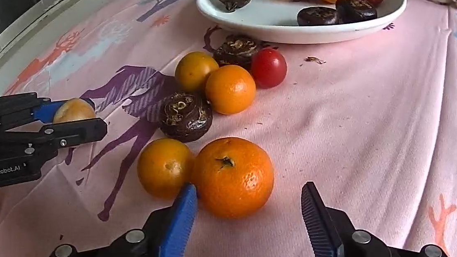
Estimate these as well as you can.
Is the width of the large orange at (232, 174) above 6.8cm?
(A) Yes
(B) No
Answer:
B
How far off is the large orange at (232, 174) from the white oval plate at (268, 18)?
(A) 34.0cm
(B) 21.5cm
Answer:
B
